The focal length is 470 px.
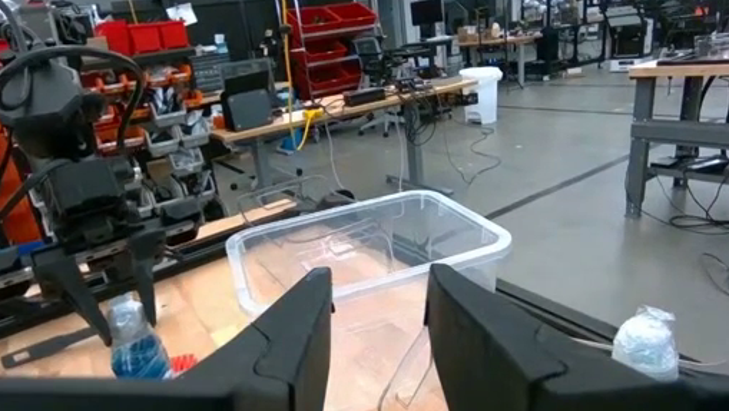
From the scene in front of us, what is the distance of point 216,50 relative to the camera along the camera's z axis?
4.634 meters

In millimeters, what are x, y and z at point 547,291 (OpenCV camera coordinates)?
(810, 382, 2116)

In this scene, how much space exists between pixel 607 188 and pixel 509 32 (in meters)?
3.629

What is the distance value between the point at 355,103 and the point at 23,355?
2377 mm

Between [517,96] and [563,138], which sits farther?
[517,96]

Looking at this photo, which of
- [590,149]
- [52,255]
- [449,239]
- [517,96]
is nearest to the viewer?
[52,255]

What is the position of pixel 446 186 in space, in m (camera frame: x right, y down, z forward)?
(0.595, -0.139, 3.480)

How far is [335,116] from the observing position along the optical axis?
2.630 m

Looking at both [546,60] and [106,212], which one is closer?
[106,212]

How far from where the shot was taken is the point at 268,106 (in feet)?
8.048

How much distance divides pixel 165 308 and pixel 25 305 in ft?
0.669

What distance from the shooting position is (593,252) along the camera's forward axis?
239.5 centimetres

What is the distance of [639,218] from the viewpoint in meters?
2.691

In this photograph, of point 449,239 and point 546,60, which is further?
point 546,60

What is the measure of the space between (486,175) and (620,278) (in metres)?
1.575

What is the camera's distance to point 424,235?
1.906ft

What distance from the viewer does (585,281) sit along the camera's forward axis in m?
2.161

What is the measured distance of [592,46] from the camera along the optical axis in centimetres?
630.8

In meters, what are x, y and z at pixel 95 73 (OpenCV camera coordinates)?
(-1.225, -0.600, 1.997)

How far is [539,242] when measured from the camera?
254.6 cm

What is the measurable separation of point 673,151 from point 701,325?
1344 mm

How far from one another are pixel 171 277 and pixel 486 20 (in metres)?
6.052

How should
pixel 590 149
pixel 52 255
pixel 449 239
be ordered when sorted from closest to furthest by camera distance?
pixel 52 255
pixel 449 239
pixel 590 149
